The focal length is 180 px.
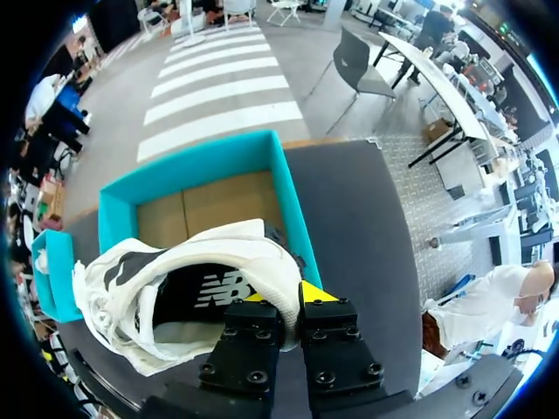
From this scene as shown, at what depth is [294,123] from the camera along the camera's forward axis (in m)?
1.352

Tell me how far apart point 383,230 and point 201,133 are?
1.428 meters

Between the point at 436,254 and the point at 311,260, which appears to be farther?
the point at 436,254

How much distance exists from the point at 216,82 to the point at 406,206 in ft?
6.955

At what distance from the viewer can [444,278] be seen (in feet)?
4.090

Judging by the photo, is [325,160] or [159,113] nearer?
[325,160]

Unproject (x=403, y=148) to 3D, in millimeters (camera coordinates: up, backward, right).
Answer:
(637, -1455, 1081)

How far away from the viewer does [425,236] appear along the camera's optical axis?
4.243 feet

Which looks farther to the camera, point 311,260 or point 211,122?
point 211,122

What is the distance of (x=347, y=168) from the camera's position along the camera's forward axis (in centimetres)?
43.6

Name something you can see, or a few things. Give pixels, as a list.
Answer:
- white sneaker (175,270)

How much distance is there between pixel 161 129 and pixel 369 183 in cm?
170.6

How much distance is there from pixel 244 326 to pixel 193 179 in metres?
0.341

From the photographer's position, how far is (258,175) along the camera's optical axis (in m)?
0.394

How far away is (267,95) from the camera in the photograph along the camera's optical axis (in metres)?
1.386

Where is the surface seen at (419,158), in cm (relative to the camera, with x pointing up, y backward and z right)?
(48.7, -125.6, 110.4)

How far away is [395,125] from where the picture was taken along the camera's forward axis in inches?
59.66

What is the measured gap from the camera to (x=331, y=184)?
0.422 meters
